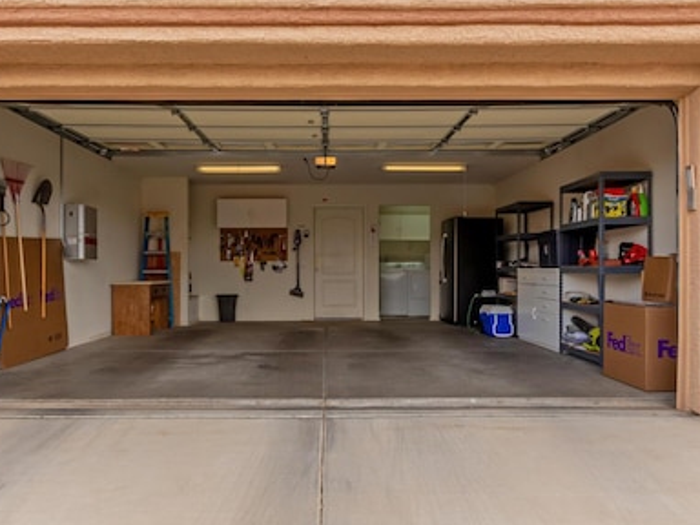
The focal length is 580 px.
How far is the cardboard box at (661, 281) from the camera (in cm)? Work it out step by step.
Edges: (659, 255), (659, 302)
Physical size ≈ 40.2 cm
Size in the image = 302 - 255 = 47 px
Distance = focal length · physical size / size in the image = 580 · 40.2 / 47 = 496.1 cm
